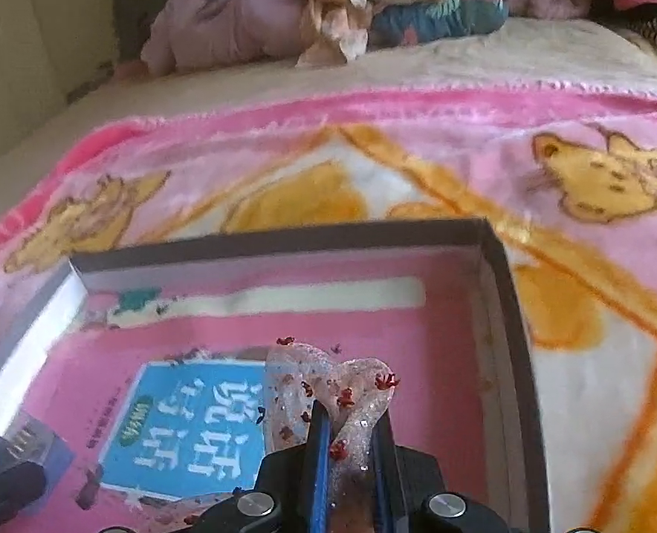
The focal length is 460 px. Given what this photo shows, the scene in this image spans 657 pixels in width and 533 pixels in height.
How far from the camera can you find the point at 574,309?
8.84 inches

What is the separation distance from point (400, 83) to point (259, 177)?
0.375 m

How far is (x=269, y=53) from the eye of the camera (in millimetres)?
1101

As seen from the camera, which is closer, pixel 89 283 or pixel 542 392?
pixel 542 392

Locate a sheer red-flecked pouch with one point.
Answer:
[331, 410]

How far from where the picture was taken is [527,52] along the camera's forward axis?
0.787 metres

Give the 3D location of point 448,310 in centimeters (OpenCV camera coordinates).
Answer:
(6.6, 2.4, 24.4)

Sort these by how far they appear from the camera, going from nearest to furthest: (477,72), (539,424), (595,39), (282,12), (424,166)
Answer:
(539,424) < (424,166) < (477,72) < (595,39) < (282,12)

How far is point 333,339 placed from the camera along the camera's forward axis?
0.242 m

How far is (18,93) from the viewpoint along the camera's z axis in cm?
210.3

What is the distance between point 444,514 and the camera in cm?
6.9

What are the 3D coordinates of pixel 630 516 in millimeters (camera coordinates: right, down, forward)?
(116, 94, 127)

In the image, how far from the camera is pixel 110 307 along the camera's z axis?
0.310 m

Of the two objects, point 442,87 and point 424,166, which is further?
point 442,87

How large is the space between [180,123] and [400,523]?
2.229 ft

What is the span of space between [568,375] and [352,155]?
0.303 m

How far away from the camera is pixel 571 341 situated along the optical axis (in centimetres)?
20.8

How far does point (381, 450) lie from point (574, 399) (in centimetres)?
13.6
